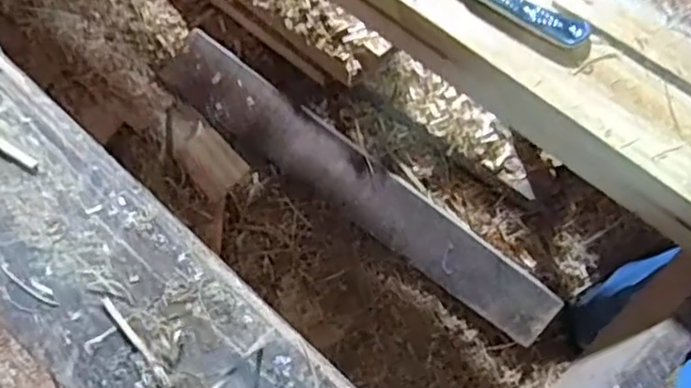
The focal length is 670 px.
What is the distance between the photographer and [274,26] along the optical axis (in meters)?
0.817

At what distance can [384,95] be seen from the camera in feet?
2.866

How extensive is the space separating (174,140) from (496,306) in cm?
49.3

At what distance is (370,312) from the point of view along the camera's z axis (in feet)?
2.982

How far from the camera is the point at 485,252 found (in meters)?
0.885

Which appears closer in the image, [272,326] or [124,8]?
[272,326]

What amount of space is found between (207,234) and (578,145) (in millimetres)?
581

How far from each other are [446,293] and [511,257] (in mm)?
101

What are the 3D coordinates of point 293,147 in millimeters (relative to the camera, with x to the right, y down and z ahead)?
(-69, -63, 897)

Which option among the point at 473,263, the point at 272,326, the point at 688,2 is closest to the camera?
the point at 272,326

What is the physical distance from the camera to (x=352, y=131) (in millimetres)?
916

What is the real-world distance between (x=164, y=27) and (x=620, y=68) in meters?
0.634

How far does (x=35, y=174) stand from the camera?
517 mm

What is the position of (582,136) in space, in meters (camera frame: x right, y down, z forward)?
(0.179, -0.043, 0.499)

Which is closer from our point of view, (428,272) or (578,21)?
(578,21)

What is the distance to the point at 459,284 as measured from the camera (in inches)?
35.38

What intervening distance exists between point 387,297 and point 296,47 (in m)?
0.354

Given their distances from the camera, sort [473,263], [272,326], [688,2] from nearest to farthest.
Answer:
[272,326]
[473,263]
[688,2]

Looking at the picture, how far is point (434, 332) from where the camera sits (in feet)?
3.004

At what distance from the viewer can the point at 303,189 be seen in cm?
91.8

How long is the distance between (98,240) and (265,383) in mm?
164

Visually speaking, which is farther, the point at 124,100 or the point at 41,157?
the point at 124,100

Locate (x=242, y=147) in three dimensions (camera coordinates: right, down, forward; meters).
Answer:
(-0.141, -0.064, 0.915)
